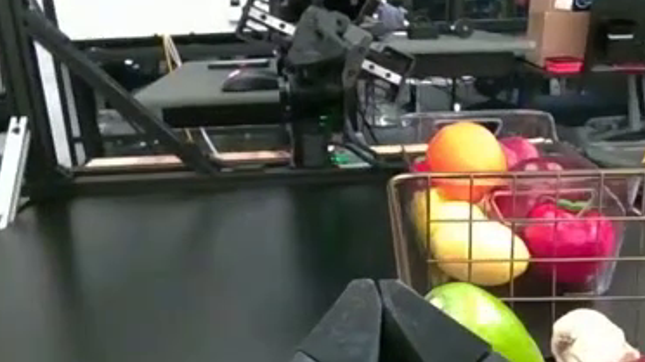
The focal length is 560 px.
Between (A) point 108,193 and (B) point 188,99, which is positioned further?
(B) point 188,99

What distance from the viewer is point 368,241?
0.572 m

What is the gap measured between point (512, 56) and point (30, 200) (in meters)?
0.897

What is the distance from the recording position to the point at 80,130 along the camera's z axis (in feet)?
11.168

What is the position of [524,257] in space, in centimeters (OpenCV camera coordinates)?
(16.0, 6.1, 44.1)

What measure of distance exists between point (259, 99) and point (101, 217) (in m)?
0.511

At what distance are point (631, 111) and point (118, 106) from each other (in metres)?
3.329

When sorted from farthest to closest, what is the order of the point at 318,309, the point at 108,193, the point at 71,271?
the point at 108,193 → the point at 71,271 → the point at 318,309

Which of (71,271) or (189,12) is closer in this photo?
(71,271)

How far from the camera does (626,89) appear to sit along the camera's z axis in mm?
3333

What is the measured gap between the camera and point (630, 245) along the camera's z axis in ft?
1.760

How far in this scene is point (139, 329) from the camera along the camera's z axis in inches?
17.15

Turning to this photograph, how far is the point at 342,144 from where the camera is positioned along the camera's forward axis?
2.638ft

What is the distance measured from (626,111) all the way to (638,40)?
1.097m

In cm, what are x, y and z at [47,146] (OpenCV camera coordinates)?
(-35.4, -4.4, 73.0)

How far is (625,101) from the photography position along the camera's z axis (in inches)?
132.46

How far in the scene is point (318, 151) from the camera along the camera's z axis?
0.762 meters

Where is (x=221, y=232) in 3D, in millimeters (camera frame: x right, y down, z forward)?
(-109, 57, 609)

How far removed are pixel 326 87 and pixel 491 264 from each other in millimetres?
366

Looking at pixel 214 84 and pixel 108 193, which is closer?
pixel 108 193

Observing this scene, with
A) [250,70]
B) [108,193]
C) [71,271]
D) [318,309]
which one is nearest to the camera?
[318,309]

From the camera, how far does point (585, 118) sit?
3.416 meters

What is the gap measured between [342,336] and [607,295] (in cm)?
44.2
